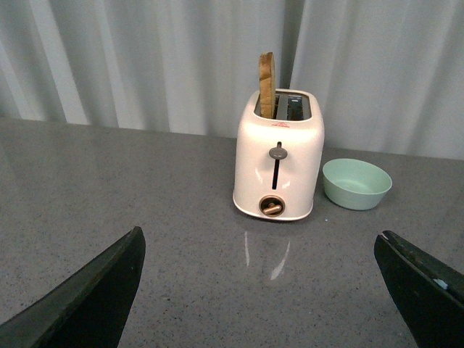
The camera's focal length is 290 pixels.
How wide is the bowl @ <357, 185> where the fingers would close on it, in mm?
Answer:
Looks like 114 mm.
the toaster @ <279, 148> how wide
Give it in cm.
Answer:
About 12.1 cm across.
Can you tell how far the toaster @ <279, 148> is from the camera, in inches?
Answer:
14.8 in or so.
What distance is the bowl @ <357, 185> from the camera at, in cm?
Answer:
Around 57.1 cm.
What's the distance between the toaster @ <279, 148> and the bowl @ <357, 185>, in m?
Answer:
Best guess: 0.275 m.
